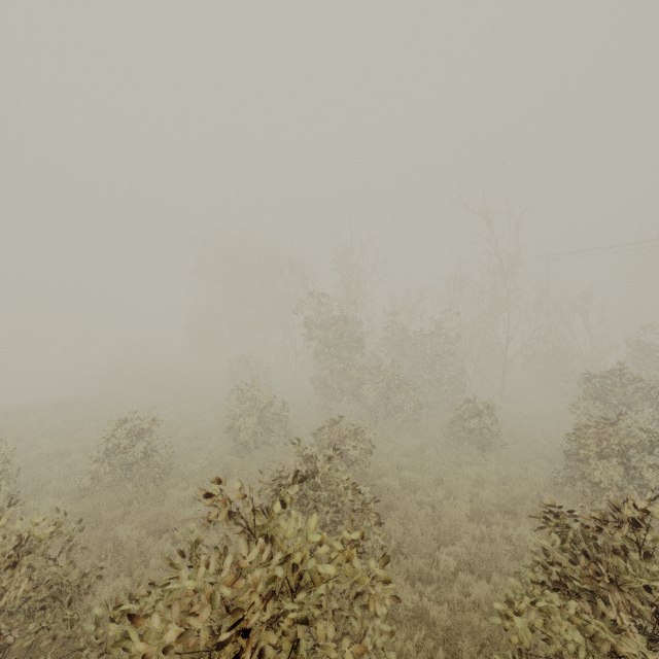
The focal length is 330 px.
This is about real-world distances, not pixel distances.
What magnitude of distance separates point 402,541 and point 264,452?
5893mm

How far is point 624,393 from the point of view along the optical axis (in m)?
11.0

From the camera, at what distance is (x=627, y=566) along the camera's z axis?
3463 mm

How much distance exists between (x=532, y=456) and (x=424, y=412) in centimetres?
634

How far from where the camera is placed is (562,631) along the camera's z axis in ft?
11.0

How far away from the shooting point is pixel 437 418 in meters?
16.4

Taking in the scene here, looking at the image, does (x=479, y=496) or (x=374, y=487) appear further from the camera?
(x=374, y=487)

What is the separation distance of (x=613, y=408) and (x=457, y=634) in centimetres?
976

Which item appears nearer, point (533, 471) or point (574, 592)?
point (574, 592)

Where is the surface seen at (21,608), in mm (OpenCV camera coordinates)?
(-4296, 3880, 4590)

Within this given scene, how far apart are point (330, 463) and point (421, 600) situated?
277cm

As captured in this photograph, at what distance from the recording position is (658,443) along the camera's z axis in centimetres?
740

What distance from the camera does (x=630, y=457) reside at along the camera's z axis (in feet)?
25.0

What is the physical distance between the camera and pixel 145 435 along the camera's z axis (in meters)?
9.59

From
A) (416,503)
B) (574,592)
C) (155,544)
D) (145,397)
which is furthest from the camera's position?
(145,397)

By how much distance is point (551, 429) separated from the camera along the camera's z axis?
15875mm

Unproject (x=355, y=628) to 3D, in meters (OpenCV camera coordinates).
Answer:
(0.30, 3.42, 3.77)

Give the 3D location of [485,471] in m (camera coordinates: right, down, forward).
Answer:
(4.75, 4.31, 10.04)

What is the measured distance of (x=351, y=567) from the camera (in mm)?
2992

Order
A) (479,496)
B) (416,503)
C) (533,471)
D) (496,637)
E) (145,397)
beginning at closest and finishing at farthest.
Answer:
(496,637)
(479,496)
(416,503)
(533,471)
(145,397)

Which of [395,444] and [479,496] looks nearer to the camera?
[479,496]
